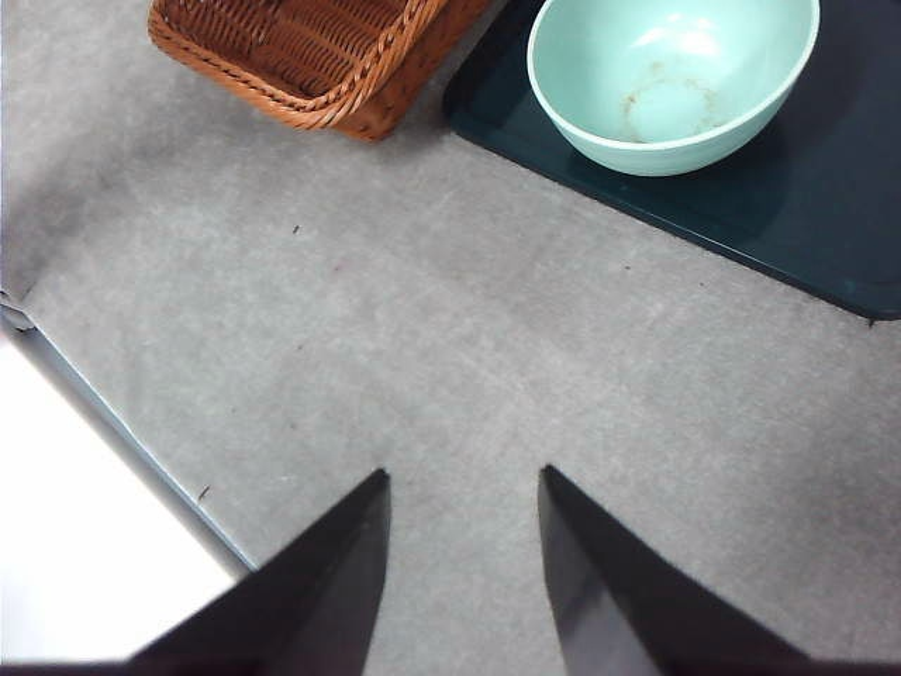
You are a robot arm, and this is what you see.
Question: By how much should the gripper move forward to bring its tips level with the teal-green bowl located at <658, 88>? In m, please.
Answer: 0.246 metres forward.

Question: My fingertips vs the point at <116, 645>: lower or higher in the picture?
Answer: The fingertips are higher in the picture.

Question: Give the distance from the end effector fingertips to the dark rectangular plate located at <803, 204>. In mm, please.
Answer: That's about 241 millimetres.

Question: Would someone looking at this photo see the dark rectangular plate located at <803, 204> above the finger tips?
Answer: Yes.

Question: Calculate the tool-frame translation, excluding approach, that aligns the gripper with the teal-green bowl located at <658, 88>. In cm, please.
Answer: Go 10.0 centimetres right and 7.3 centimetres up.

